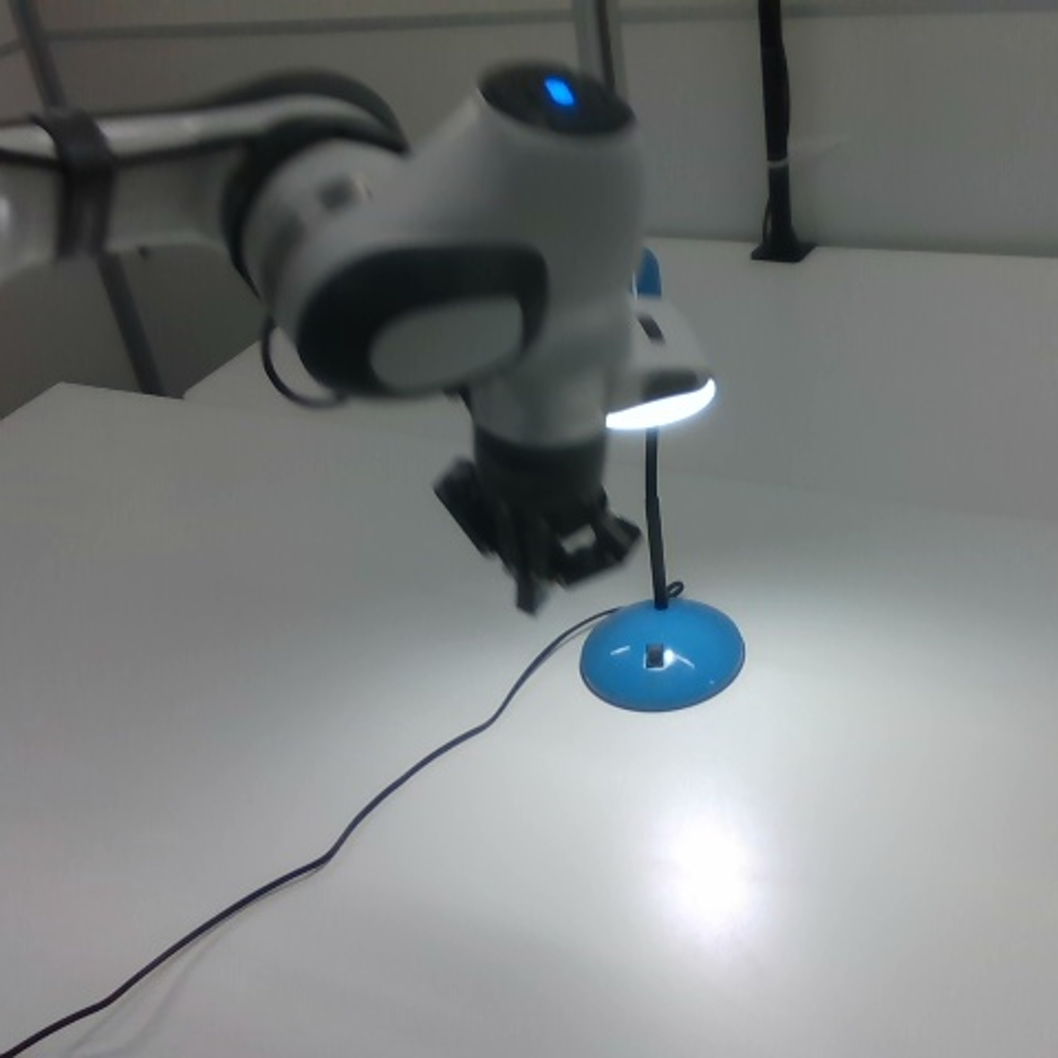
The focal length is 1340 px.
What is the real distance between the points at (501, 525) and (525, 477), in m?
0.077
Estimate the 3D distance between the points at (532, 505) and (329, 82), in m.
0.236
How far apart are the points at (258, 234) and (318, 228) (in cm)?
4.0
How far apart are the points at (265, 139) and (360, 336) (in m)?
0.114
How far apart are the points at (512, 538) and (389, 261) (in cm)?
25.9
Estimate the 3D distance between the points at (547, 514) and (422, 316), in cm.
21.6
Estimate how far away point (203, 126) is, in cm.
60.5
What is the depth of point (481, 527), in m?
0.799
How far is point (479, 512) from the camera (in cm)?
79.9
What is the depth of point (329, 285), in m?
0.551
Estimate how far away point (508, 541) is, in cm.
78.4
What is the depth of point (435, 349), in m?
0.577
